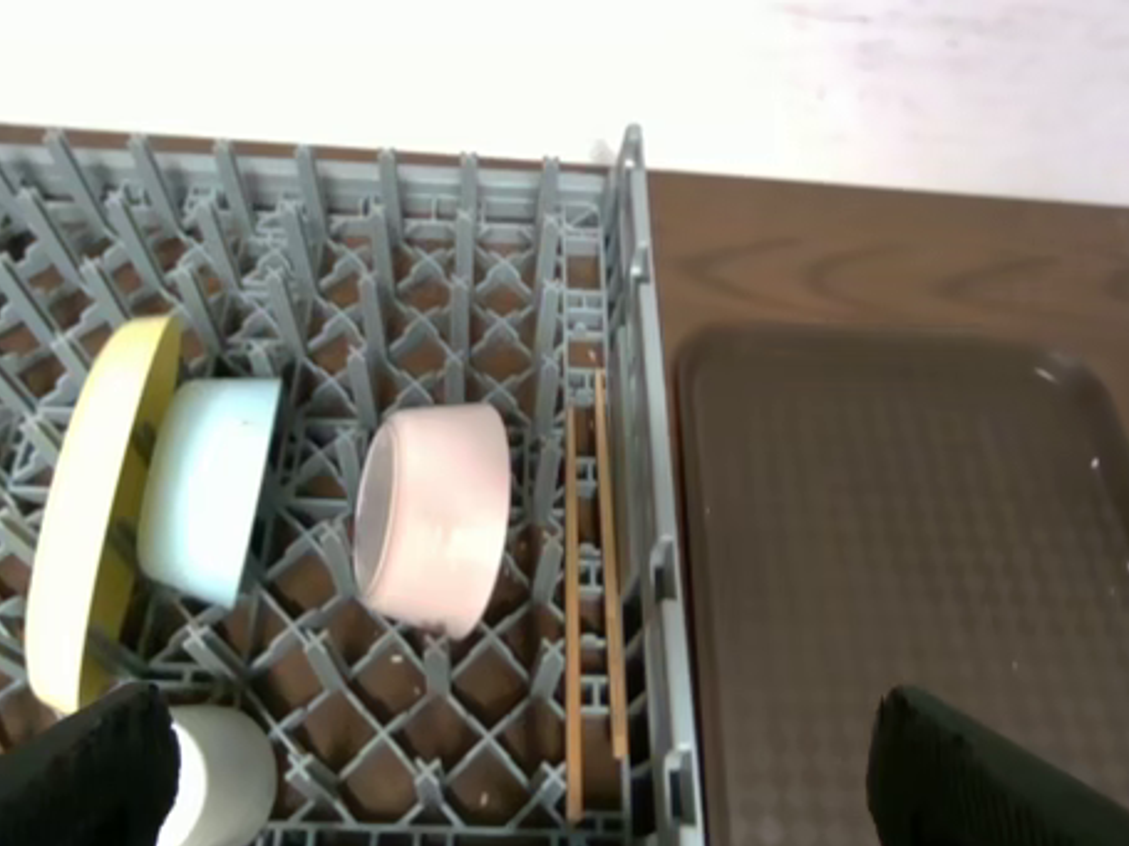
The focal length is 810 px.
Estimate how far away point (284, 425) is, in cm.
49.7
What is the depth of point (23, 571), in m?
0.45
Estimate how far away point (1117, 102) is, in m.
0.58
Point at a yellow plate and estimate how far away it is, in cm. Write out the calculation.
Position in the image: (85, 569)
Endpoints: (55, 707), (136, 321)
Apparent size = √((136 − 55)² + (707 − 321)²) = 394 px
Real size ≈ 15.4 cm
Distance = focal length × real size / apparent size = 810 × 15.4 / 394 = 31.7 cm
